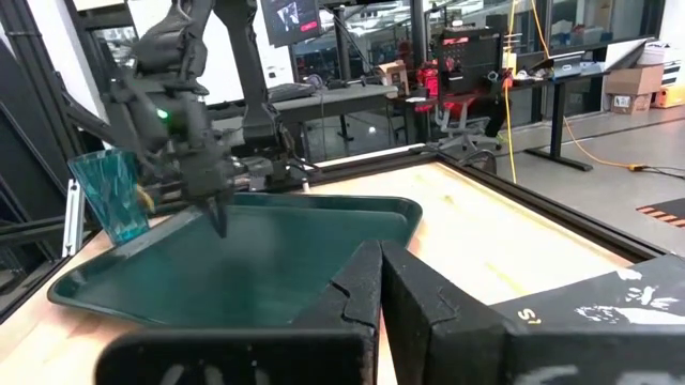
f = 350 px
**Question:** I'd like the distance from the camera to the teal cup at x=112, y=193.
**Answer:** 56.2 centimeters from the camera.

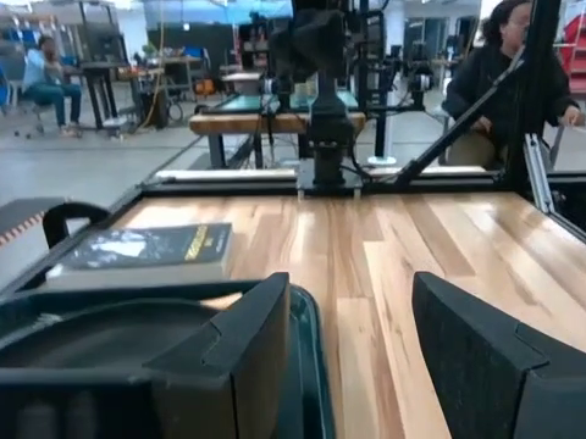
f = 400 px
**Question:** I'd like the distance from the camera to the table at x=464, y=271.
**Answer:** 49.7 centimeters from the camera.

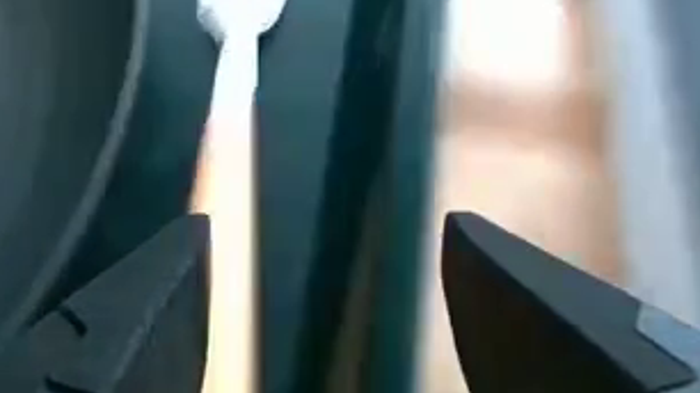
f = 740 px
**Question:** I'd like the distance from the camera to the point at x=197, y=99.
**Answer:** 17.1 centimeters from the camera.

